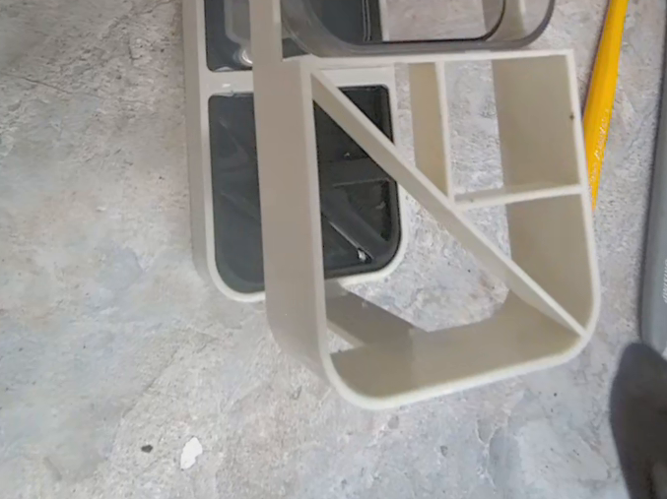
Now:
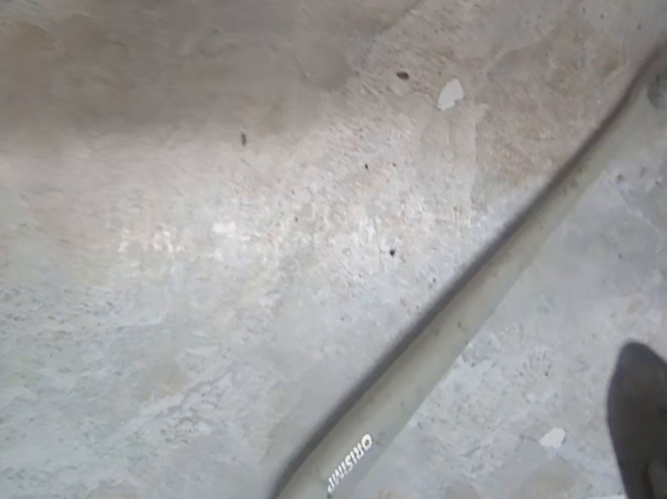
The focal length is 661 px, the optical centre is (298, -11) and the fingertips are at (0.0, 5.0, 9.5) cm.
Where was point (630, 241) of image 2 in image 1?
out of view
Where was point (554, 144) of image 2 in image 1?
[285, 470]
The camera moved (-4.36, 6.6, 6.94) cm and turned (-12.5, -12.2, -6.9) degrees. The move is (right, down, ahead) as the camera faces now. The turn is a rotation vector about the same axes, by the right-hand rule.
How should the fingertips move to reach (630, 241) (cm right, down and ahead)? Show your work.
Match in image 1: out of view, so can't triangulate
Estimated depth ≈ 20.6 cm
Right of the camera ≈ 10.4 cm
Down from the camera ≈ 7.3 cm
From the fingertips = (right, down, depth) − fingertips = (10.4, 7.3, 20.6) − (0.0, 5.0, 9.5) = (10.4, 2.3, 11.1) cm
Is that point where the fingertips would close? no
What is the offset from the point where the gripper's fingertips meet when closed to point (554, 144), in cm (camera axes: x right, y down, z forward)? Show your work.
Match in image 1: (285, 470)
Lens distortion: small
Without the rotation = (285, 470) rotated by (12.5, 12.2, 6.9) degrees = (377, 284)
Shift in x = 377 − 554 = -177 px
Pixels from centre = 377 − 298 = 79 px
Depth = (focal length × move right − pixels from centre × move ahead) ÷ shift = (661 × (-4.36) − 79 × 6.94) ÷ (-177) = (-2881.96 − 548.26) ÷ (-177) = -3430.22 ÷ (-177) = 19.4 cm
Right of the camera ≈ 7.5 cm
Down from the camera ≈ 4.2 cm
From the fingertips = (right, down, depth) − fingertips = (7.5, 4.2, 19.4) − (0.0, 5.0, 9.5) = (7.5, -0.8, 9.9) cm
Is that point where the fingertips would close? no
